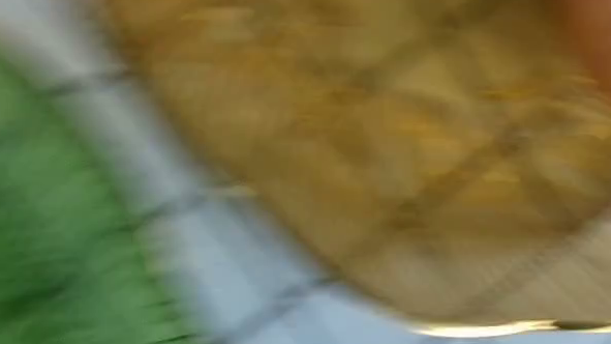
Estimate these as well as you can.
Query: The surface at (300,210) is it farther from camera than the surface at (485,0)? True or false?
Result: false
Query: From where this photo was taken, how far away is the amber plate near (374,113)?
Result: Estimated at 11.6 inches.
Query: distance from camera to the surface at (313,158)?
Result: About 11.1 inches.
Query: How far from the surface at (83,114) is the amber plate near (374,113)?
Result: Best guess: 3.4 inches.
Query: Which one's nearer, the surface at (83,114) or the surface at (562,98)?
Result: The nearer one is the surface at (83,114).
